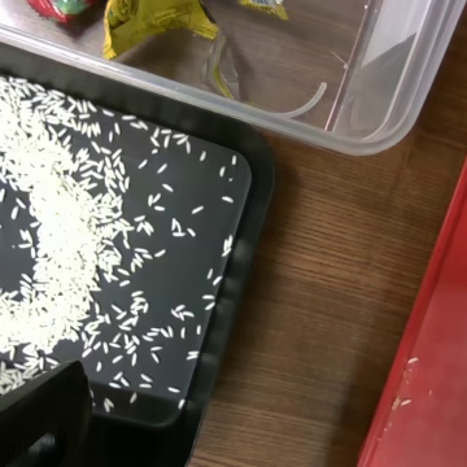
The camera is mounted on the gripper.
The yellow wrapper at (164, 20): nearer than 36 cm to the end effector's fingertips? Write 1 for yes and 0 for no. 1
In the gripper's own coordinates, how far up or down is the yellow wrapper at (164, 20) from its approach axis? 7.6 cm up
